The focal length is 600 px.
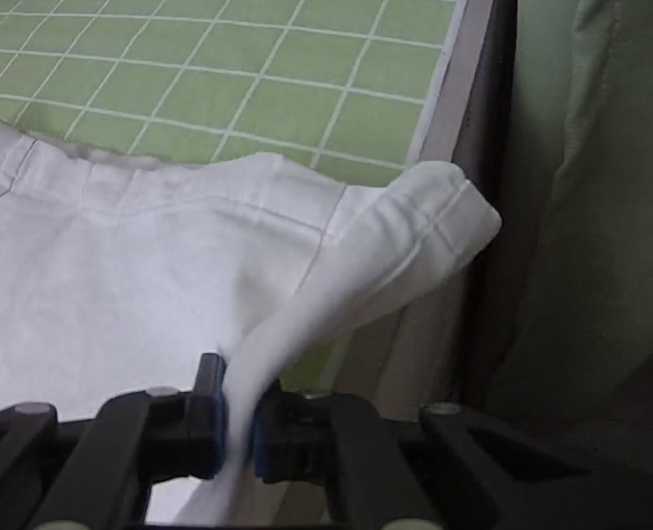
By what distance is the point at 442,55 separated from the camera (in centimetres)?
27.1

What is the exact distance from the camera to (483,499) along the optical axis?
6.7 cm

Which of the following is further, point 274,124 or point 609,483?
point 274,124

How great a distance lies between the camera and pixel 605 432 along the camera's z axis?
796mm

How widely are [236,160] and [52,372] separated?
11.5cm

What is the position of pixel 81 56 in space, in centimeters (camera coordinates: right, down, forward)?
(-14.6, -12.6, 32.3)

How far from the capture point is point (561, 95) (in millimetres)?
271

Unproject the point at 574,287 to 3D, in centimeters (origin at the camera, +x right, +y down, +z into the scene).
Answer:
(18.0, 1.8, 40.6)

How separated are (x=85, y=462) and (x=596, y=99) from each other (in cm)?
26.9

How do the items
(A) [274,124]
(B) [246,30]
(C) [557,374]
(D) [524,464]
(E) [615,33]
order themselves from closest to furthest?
(D) [524,464]
(E) [615,33]
(A) [274,124]
(B) [246,30]
(C) [557,374]

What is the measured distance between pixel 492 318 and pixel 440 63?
0.280 m

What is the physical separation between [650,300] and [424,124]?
0.258m

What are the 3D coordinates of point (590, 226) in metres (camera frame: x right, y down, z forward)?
(0.164, -0.021, 0.344)

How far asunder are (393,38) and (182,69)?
113mm

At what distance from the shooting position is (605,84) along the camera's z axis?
0.250 metres

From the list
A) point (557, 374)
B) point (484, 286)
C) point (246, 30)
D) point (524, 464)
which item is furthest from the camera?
point (557, 374)

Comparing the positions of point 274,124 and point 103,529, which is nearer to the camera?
point 103,529

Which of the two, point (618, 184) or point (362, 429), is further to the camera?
point (618, 184)

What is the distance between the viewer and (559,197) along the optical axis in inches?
12.68

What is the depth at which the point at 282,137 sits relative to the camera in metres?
0.264

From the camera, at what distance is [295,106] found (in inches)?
10.70

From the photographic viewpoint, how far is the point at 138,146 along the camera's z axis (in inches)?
10.95

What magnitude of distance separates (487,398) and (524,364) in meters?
0.110
